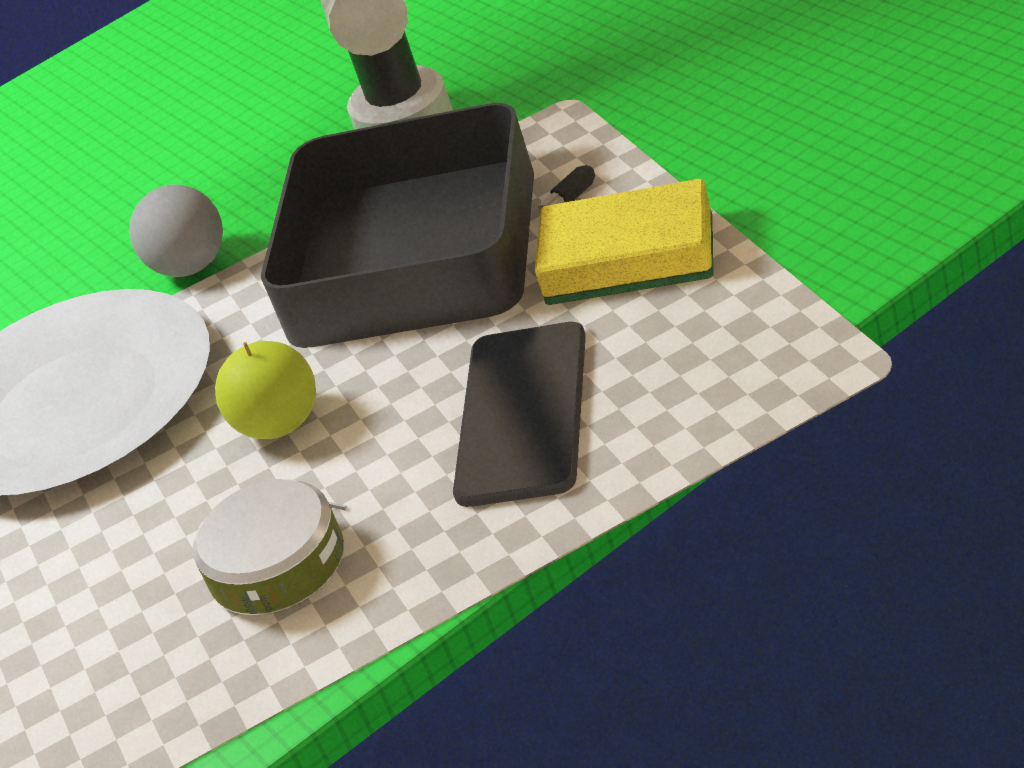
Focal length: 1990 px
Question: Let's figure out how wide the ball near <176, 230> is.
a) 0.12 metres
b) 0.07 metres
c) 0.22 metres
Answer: b) 0.07 metres

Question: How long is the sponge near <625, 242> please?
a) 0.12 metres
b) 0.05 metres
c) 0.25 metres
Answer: a) 0.12 metres

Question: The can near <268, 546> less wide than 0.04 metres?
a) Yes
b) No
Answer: b) No

